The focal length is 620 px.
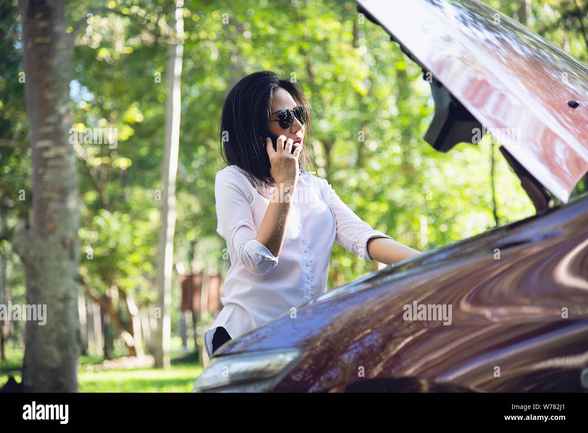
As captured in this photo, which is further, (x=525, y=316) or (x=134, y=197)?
(x=134, y=197)

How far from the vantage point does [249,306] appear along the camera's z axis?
2.24 meters

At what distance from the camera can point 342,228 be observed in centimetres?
266

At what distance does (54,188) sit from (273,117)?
14.3 feet

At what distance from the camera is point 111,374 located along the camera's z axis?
15500 millimetres

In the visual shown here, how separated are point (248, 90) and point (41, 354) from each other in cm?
482

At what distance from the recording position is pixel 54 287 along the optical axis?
6262 millimetres

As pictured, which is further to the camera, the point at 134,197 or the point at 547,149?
the point at 134,197

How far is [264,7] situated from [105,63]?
6822mm

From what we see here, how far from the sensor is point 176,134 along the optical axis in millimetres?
16656

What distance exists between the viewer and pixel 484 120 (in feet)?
5.40

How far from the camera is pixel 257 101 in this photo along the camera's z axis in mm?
2475

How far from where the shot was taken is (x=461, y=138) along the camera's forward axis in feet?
8.16

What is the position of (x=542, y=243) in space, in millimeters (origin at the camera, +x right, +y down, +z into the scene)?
(606, 66, 1515)

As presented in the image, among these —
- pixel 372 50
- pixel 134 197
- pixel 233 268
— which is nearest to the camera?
pixel 233 268

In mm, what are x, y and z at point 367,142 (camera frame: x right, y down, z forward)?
(1805, -1822, 15336)

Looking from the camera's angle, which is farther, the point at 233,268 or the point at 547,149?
the point at 233,268

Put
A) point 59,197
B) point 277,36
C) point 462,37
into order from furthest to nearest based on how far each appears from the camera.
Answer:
point 277,36 → point 59,197 → point 462,37

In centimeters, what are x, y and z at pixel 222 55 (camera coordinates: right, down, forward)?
(-133, -299, 1152)

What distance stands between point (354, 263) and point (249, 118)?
13727 mm

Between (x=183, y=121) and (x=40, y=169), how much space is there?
1296 cm

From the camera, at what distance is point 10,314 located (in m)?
19.3

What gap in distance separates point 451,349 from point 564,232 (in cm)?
39
